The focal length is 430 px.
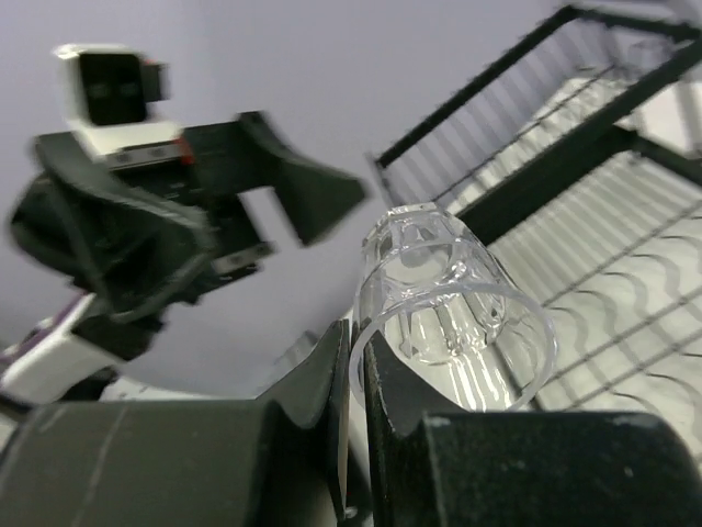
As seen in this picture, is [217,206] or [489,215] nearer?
[217,206]

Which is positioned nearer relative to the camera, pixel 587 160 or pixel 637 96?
pixel 637 96

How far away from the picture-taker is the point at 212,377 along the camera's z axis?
2.712ft

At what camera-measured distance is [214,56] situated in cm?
60.7

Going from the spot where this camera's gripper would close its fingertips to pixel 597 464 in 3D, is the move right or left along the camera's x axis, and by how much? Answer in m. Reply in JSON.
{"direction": "right", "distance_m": 0.019}

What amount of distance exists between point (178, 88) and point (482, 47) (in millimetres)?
501

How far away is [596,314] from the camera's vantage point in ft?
1.546

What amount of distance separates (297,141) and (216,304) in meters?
0.317

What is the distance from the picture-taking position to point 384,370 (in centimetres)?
9.6

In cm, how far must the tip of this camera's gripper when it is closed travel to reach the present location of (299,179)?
13.6

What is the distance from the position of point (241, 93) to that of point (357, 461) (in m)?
0.554

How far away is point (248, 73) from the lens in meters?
0.629

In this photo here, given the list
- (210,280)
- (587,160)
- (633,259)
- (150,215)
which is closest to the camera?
(150,215)

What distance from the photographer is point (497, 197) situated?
0.353 meters

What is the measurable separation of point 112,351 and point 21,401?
0.161 metres

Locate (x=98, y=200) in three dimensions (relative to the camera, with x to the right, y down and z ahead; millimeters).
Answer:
(-122, -33, 200)

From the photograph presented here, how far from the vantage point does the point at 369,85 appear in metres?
0.696

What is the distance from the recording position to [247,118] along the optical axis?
285mm

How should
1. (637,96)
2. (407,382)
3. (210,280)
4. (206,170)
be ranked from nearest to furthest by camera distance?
(407,382), (210,280), (206,170), (637,96)

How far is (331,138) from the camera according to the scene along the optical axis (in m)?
0.711

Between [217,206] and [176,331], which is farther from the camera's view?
[176,331]

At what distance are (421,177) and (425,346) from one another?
2.222 feet

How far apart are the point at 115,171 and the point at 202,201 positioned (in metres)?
0.050

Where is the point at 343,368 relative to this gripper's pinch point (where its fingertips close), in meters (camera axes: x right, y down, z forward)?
(-0.002, 0.005, -0.048)

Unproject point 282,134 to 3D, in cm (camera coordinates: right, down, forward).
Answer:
(-12.2, -21.5, 68.2)

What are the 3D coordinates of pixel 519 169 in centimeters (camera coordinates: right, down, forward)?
(12.8, -8.1, 34.5)

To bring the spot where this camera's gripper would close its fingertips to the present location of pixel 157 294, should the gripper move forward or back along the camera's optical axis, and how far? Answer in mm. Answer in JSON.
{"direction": "forward", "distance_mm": 51}
